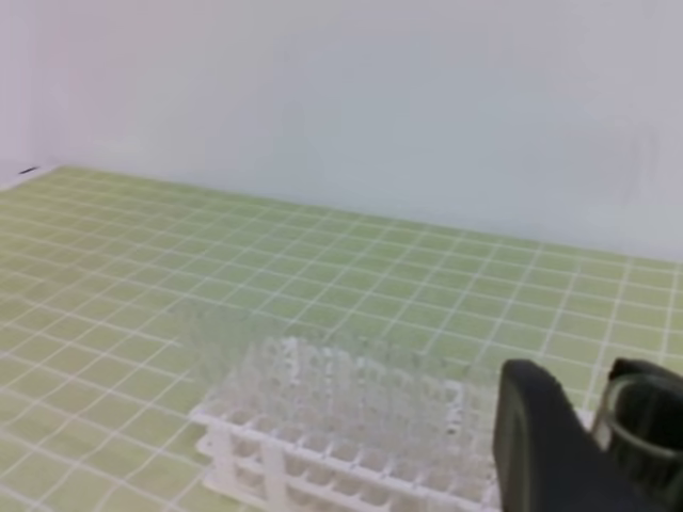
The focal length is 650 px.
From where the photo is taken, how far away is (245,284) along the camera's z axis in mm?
743

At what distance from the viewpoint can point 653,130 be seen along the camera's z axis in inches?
27.11

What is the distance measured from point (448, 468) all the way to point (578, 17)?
1.669 ft

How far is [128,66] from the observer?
99.7 centimetres

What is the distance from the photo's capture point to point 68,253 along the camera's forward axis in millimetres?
842

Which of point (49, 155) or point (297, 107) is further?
point (49, 155)

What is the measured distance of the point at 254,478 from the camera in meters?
0.438

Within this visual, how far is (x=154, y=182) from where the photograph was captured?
106.6 centimetres

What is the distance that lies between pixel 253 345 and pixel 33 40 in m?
0.908

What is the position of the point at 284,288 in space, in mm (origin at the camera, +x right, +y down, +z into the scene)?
(-51, 16, 728)

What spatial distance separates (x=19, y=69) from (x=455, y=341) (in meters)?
0.918

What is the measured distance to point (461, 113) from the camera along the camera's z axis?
779mm

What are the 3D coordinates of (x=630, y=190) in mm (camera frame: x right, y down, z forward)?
(335, -94, 731)

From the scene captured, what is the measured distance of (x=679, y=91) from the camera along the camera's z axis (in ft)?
2.161

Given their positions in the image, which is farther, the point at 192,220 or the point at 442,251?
the point at 192,220

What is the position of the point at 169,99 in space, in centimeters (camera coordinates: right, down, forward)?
(-24.4, -26.5, 98.9)

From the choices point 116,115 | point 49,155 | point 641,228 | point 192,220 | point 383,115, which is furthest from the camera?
point 49,155

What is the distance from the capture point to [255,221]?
0.902m

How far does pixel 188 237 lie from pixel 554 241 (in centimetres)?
46.9

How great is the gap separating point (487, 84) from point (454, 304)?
26.2 cm

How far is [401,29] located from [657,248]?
1.269ft

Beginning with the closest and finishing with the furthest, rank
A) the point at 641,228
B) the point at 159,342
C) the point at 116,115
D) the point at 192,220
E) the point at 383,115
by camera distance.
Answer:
1. the point at 159,342
2. the point at 641,228
3. the point at 383,115
4. the point at 192,220
5. the point at 116,115
